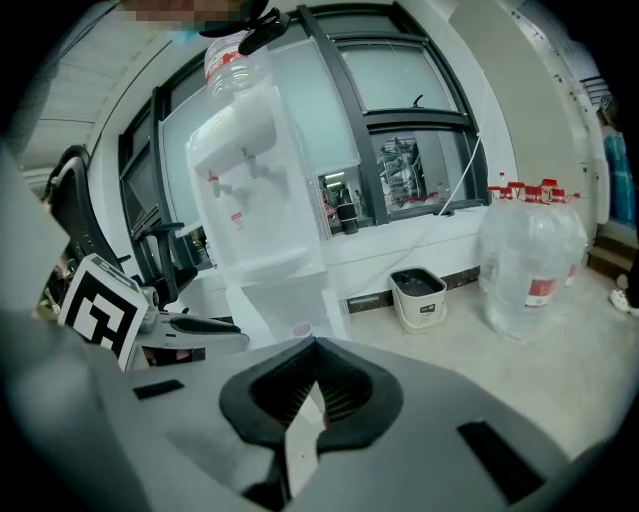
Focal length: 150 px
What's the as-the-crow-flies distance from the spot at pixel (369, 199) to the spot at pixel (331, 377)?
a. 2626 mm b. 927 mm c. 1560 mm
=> b
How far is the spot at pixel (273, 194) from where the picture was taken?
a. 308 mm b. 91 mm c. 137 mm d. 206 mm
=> a
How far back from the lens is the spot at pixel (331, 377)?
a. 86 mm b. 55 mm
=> a
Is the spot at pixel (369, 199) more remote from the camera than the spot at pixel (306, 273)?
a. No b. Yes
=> b
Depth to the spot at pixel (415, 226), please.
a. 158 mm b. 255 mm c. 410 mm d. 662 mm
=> d
